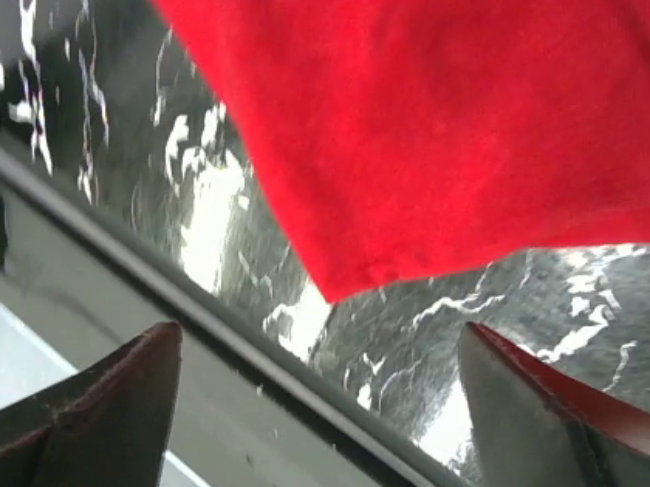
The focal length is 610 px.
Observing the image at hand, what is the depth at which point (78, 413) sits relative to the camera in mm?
90

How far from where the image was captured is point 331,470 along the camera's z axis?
1.070 ft

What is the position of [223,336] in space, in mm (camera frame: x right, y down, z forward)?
(-55, 51, 330)

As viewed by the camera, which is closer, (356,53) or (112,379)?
(112,379)

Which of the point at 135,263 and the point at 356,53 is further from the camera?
the point at 135,263

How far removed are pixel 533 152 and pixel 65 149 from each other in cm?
26.1

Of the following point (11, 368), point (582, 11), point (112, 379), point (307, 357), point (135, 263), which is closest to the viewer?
point (112, 379)

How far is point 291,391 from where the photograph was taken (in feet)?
1.046

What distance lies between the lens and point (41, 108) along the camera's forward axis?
333 millimetres

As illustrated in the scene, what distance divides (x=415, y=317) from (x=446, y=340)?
0.016m

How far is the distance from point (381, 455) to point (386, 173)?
157 mm

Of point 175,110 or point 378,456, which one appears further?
point 378,456

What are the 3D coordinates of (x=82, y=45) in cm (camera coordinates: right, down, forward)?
(-11.7, -9.5, 29.2)

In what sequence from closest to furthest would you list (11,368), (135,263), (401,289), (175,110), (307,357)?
(401,289) → (175,110) → (307,357) → (135,263) → (11,368)

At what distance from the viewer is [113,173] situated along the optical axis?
322 mm

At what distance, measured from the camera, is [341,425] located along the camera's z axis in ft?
1.013

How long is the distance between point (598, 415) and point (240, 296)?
0.235 meters

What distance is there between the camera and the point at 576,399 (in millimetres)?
94

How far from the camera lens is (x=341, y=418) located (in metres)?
0.306

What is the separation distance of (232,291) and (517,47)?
18.9cm

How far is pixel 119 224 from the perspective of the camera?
0.339 metres

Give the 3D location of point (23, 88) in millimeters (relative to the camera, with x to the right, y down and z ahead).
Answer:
(-166, -85, 334)

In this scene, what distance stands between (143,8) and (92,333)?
0.757ft
